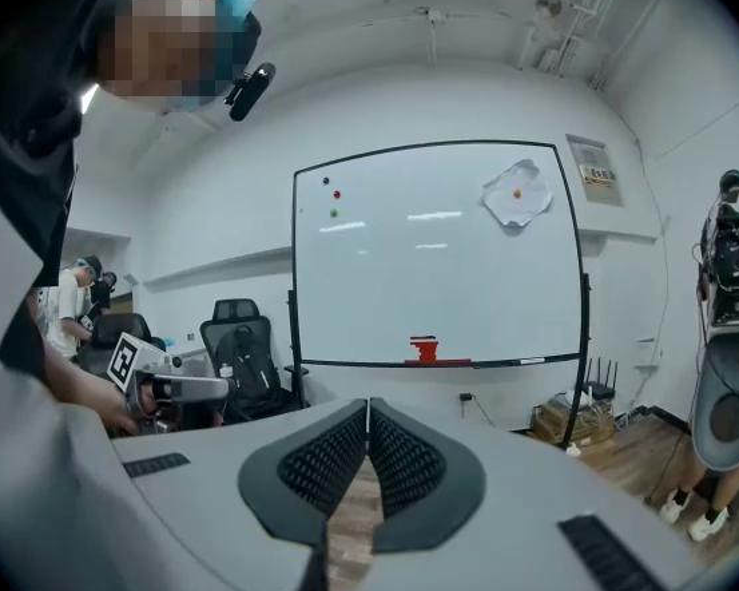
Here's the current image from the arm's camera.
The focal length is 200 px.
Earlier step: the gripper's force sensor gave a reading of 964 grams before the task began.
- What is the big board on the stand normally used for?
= Writing and drawing with markers
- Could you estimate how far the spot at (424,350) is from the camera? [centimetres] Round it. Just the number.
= 74
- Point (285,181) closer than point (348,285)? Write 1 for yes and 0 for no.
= 0
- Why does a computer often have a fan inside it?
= A fan moves air through the computer to keep its parts from overheating.
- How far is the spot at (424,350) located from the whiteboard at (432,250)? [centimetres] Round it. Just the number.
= 38
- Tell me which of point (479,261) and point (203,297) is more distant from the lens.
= point (203,297)
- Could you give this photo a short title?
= Gripper facing a whiteboard
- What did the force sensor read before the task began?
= The force sensor read 964 grams.
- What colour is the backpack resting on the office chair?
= Black
